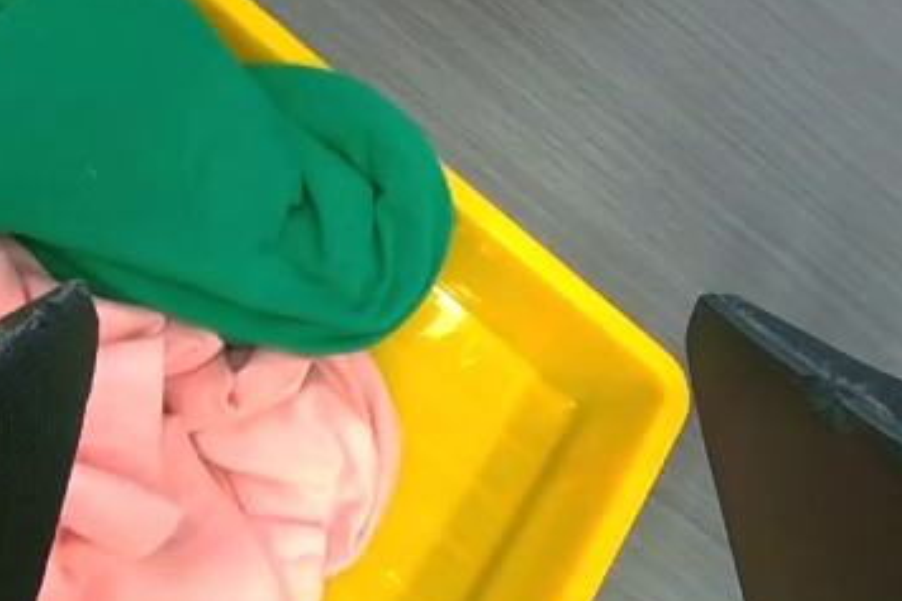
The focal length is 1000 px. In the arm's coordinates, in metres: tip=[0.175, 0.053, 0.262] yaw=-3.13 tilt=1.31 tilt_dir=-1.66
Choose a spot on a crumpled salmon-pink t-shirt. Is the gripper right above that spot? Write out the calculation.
Crumpled salmon-pink t-shirt: pixel (203, 559)
Spot straight below the gripper: (185, 485)
Offset right in the image ≈ 0.008 m
Offset up in the image ≈ -0.022 m
Image right, in the arm's axes = (cos(yaw), sin(yaw)) = (cos(-3.13), sin(-3.13)) = (-1.000, -0.012)
Image up, in the arm's axes = (-sin(yaw), cos(yaw)) = (0.012, -1.000)
Move = offset right × image right + offset up × image up = 0.008 × (-1.000, -0.012) + (-0.022) × (0.012, -1.000) = (-0.008, 0.022) m
Goal = tip + move = (0.175, 0.053) + (-0.008, 0.022) = (0.167, 0.075) m
Length of the move = √((-0.008)² + 0.022²) = 0.023 m
Lined up (within 0.02 m)? 0.023 ≥ 0.02, so no
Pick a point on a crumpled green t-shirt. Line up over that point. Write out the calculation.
Crumpled green t-shirt: pixel (143, 153)
Spot straight below the gripper: (185, 485)
Offset right in the image ≈ -0.027 m
Offset up in the image ≈ 0.105 m
Image right, in the arm's axes = (cos(yaw), sin(yaw)) = (cos(-3.13), sin(-3.13)) = (-1.000, -0.012)
Image up, in the arm's axes = (-sin(yaw), cos(yaw)) = (0.012, -1.000)
Move = offset right × image right + offset up × image up = -0.027 × (-1.000, -0.012) + 0.105 × (0.012, -1.000) = (0.028, -0.105) m
Goal = tip + move = (0.175, 0.053) + (0.028, -0.105) = (0.203, -0.052) m
Length of the move = √(0.028² + (-0.105)²) = 0.109 m
Lined up already (within 0.02 m)? 0.109 ≥ 0.02, so no
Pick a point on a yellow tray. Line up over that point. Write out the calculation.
Yellow tray: pixel (624, 381)
Spot straight below the gripper: (185, 485)
Offset right in the image ≈ 0.172 m
Offset up in the image ≈ 0.048 m
Image right, in the arm's axes = (cos(yaw), sin(yaw)) = (cos(-3.13), sin(-3.13)) = (-1.000, -0.012)
Image up, in the arm's axes = (-sin(yaw), cos(yaw)) = (0.012, -1.000)
Move = offset right × image right + offset up × image up = 0.172 × (-1.000, -0.012) + 0.048 × (0.012, -1.000) = (-0.171, -0.050) m
Goal = tip + move = (0.175, 0.053) + (-0.171, -0.050) = (0.004, 0.003) m
Length of the move = √((-0.171)² + (-0.050)²) = 0.178 m
Lined up already (within 0.02 m)? 0.178 ≥ 0.02, so no
